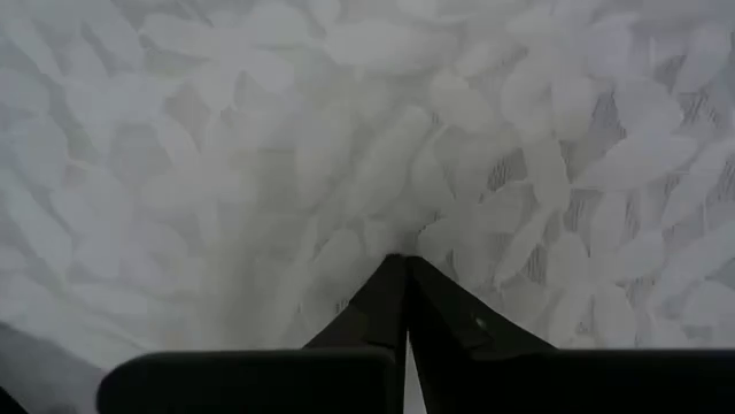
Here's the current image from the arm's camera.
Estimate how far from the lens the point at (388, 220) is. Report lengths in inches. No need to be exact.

4 in.

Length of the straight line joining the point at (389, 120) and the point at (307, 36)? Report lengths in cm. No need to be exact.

3 cm.

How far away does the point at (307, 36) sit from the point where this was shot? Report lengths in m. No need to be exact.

0.09 m.

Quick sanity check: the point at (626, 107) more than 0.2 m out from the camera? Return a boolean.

False

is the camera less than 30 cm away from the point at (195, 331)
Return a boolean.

True

